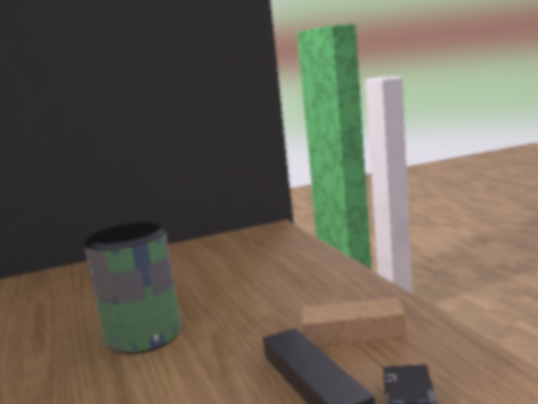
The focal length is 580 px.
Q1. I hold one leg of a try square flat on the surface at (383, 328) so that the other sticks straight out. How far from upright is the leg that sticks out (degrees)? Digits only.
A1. 90

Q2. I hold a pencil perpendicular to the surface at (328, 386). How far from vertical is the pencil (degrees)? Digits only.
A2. 0

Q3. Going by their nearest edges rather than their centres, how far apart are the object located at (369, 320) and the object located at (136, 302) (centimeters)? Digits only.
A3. 12.2

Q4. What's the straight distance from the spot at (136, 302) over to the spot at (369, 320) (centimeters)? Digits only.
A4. 21.2

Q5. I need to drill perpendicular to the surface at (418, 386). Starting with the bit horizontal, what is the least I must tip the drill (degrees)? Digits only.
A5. 90

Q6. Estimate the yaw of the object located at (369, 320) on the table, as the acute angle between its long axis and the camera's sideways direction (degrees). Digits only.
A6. 1

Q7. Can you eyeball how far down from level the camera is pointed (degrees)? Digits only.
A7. 14

